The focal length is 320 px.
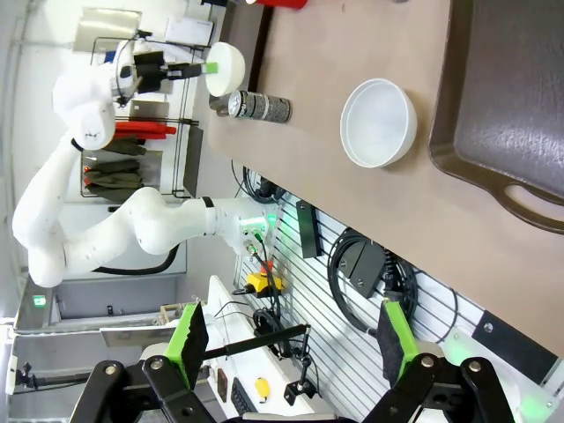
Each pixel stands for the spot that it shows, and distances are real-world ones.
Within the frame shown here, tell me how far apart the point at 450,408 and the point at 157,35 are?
4.10 meters

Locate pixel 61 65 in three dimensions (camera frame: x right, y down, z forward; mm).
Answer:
(-2575, -1773, 2767)

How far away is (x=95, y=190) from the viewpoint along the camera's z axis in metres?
3.40

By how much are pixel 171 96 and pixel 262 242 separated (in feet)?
11.10

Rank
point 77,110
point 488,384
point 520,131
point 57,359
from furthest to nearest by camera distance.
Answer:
point 57,359
point 77,110
point 520,131
point 488,384

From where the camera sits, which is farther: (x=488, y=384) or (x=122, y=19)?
(x=122, y=19)

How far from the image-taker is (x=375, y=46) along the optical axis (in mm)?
414

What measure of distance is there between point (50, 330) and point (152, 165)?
2476mm

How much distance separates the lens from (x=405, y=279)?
21.88 inches

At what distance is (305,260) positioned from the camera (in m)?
0.83

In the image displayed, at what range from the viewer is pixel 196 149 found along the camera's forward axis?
401.6cm

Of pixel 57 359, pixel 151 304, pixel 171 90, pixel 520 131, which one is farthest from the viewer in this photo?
pixel 151 304

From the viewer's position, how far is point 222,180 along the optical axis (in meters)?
3.35

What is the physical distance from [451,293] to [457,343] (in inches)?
3.49

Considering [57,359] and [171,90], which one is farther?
[171,90]

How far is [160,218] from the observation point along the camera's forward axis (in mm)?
813

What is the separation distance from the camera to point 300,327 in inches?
27.32

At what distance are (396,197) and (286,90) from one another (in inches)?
13.68

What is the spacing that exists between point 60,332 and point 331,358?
3616 mm

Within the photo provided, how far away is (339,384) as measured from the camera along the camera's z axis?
722mm

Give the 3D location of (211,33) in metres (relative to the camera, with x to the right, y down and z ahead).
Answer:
(-0.871, -2.232, 3.360)

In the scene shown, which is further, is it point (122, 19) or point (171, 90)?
point (171, 90)

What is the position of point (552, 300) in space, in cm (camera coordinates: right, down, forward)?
(26.9, 8.1, 22.9)
